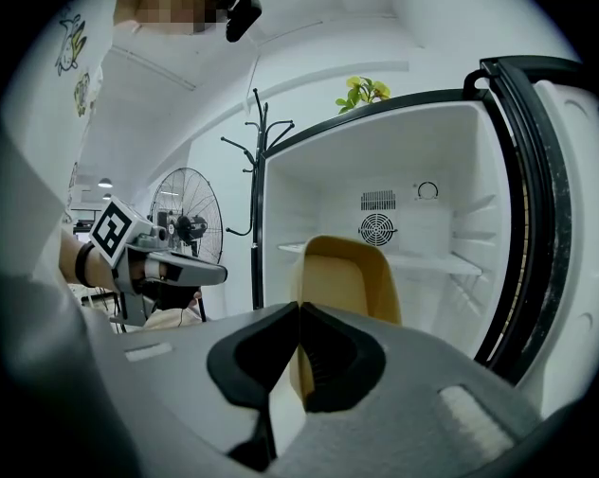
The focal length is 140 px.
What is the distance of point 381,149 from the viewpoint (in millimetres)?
203

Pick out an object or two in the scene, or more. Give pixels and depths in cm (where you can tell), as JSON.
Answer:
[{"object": "container", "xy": [345, 279], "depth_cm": 15.6}, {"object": "wire shelf", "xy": [424, 262]}]

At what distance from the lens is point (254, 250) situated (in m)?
0.65

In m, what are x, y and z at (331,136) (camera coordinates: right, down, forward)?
(0.049, -0.159, 0.191)

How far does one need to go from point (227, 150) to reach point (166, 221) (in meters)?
0.74

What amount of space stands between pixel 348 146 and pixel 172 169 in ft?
8.93

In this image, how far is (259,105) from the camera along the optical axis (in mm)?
505

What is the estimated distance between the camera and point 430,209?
0.808 feet

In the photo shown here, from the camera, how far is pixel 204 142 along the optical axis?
1184mm

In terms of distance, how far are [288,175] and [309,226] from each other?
0.495ft

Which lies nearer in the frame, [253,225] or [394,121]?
[394,121]

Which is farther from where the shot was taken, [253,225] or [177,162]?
[177,162]

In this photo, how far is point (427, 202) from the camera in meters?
0.25

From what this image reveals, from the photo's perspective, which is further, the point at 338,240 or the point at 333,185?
the point at 333,185

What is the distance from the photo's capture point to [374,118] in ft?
0.45

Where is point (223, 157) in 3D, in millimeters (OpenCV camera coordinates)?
(-653, -691, 1035)

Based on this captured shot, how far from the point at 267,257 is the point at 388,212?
304mm

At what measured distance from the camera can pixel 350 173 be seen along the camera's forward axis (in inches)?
12.88
